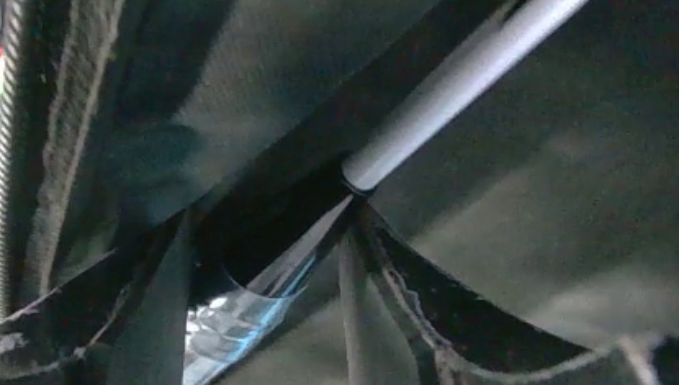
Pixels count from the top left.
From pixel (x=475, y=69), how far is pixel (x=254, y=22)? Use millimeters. 36
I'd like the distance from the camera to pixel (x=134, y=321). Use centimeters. 8.4
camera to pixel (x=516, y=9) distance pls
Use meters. 0.100
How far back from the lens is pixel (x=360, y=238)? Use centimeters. 11.9
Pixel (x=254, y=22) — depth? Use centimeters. 8.6
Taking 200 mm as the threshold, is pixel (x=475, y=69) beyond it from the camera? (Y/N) N
